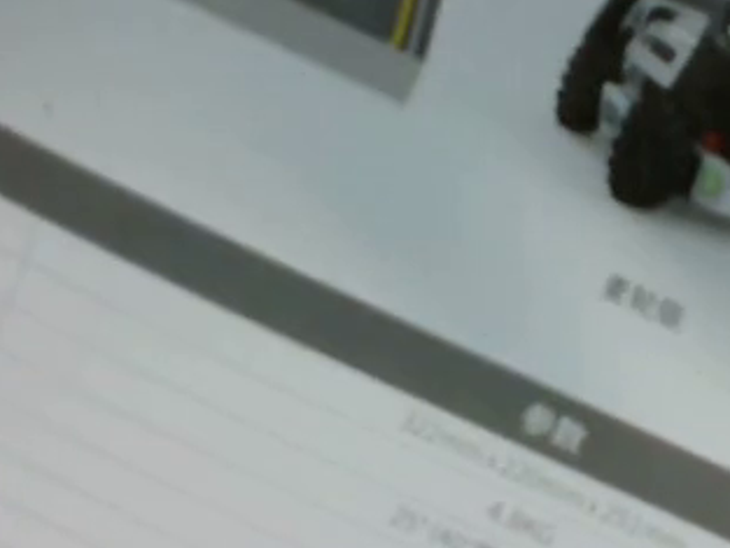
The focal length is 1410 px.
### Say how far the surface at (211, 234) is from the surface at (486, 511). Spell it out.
Forty-six millimetres

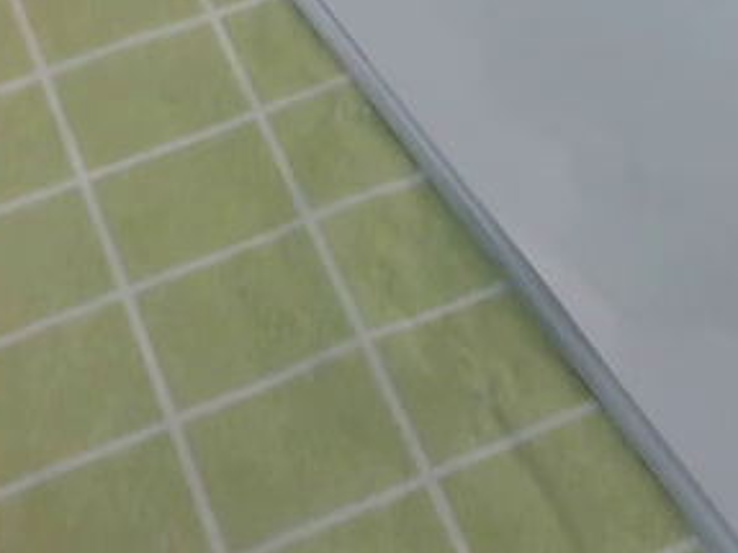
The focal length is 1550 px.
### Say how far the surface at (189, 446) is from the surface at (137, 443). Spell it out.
Twelve millimetres

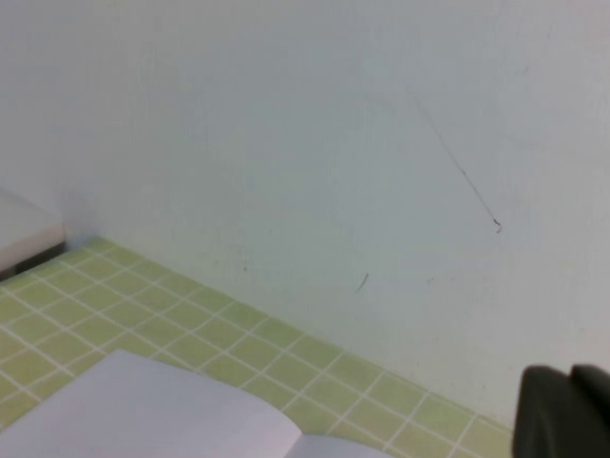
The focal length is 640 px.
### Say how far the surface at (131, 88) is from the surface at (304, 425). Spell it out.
Three hundred eighty-one millimetres

